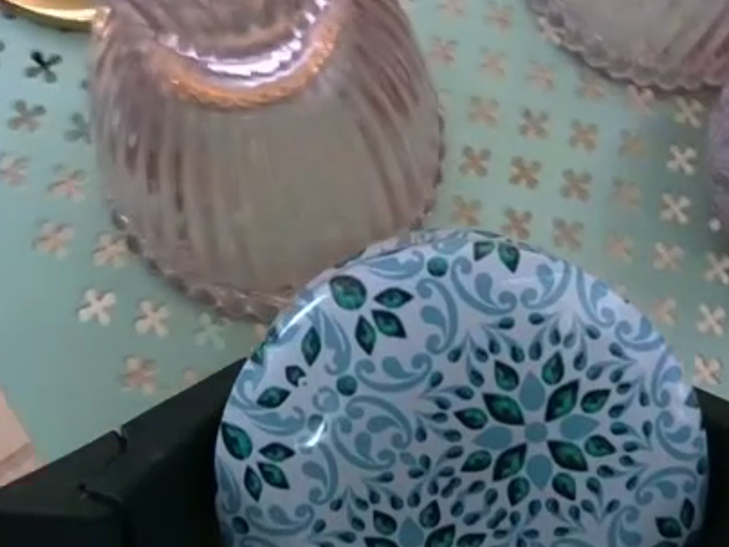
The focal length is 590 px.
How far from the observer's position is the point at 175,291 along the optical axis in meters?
0.117

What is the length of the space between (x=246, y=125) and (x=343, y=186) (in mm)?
20

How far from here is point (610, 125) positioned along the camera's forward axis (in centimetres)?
12.6

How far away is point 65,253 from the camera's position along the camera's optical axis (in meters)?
0.117

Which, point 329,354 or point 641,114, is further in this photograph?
point 641,114

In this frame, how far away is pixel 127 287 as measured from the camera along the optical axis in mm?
116

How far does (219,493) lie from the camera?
77 mm

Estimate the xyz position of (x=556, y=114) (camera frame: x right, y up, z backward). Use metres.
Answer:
(0.042, 0.035, -0.126)

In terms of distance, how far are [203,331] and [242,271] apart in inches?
0.72

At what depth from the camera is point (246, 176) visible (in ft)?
0.297

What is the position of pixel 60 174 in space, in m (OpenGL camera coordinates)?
(-0.061, 0.020, -0.119)

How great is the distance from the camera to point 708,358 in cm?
12.1

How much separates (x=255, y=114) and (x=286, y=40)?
0.013 metres

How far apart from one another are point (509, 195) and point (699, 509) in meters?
0.069

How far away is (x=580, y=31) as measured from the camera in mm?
124

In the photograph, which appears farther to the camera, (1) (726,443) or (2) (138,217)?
(2) (138,217)

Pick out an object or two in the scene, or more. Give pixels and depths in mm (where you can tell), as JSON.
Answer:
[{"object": "patterned round tin", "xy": [462, 425], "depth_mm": 73}, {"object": "pink glass jar", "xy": [262, 123]}]
